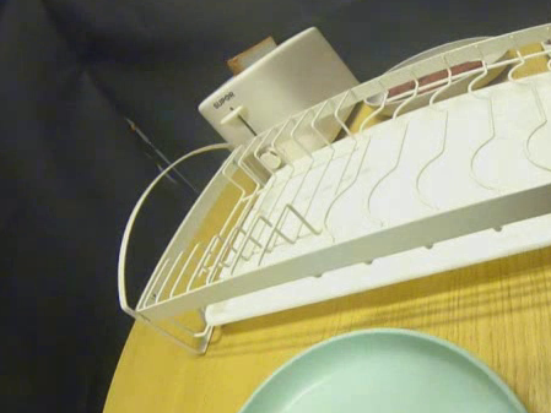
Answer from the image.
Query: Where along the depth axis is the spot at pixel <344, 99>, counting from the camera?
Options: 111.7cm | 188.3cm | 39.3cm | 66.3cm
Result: 39.3cm
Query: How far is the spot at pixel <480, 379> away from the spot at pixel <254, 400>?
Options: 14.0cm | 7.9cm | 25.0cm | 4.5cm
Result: 14.0cm
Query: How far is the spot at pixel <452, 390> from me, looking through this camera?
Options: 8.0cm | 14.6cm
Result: 14.6cm
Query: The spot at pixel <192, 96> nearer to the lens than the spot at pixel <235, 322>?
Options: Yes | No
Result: No
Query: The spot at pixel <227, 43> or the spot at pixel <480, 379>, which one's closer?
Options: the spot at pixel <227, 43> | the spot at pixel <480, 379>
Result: the spot at pixel <480, 379>
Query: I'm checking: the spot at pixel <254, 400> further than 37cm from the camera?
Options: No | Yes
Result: No
